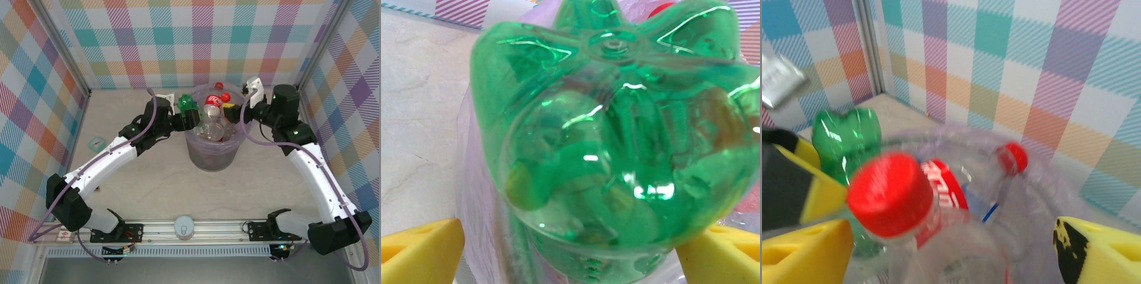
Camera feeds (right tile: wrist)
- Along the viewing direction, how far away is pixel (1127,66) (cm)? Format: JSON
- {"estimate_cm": 38.5}
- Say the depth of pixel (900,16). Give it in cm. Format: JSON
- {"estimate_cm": 67.4}
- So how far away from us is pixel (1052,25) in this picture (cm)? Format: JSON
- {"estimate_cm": 42.8}
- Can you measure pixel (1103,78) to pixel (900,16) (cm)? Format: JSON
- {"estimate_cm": 55.3}
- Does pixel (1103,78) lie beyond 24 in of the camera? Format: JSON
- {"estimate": false}
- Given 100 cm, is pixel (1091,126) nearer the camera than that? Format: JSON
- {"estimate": true}
